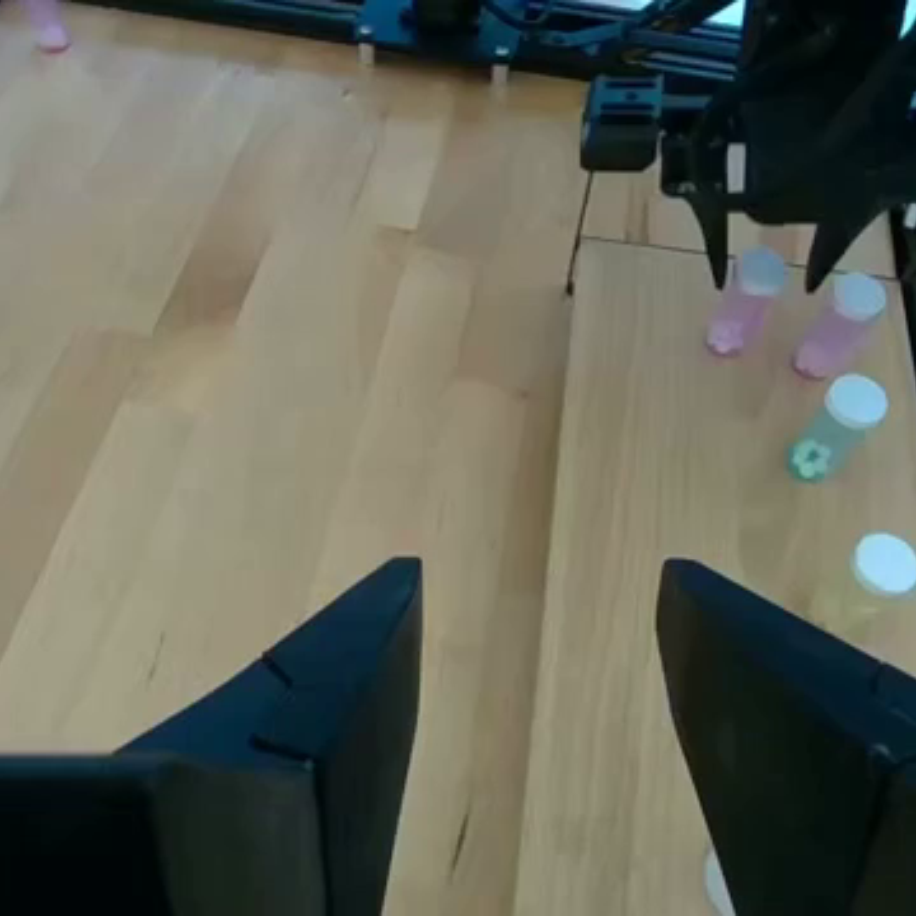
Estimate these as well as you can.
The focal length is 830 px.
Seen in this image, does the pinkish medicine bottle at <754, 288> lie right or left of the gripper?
right

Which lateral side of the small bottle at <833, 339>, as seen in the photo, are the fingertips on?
left

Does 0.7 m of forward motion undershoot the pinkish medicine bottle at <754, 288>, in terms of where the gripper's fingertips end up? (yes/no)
No

